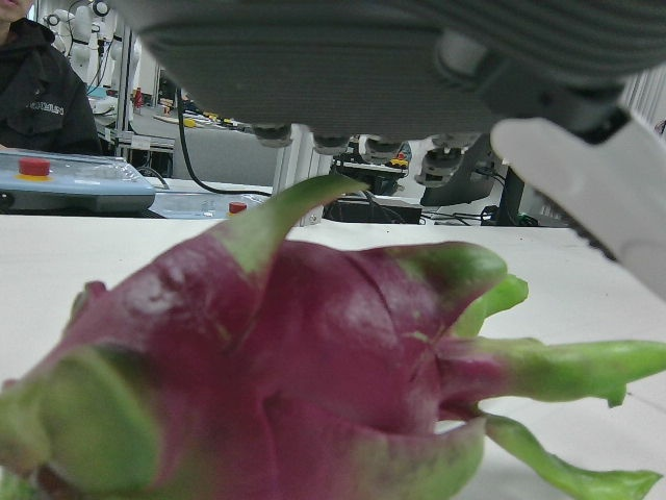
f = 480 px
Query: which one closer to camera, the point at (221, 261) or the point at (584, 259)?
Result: the point at (221, 261)
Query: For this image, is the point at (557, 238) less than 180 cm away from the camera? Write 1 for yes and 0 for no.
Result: 1
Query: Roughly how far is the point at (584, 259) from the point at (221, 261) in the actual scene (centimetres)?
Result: around 77.8 cm
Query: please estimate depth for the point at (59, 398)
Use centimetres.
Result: around 9.0 cm
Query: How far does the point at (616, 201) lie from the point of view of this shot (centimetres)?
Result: around 7.7 cm
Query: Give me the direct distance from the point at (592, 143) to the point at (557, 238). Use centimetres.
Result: around 93.7 cm
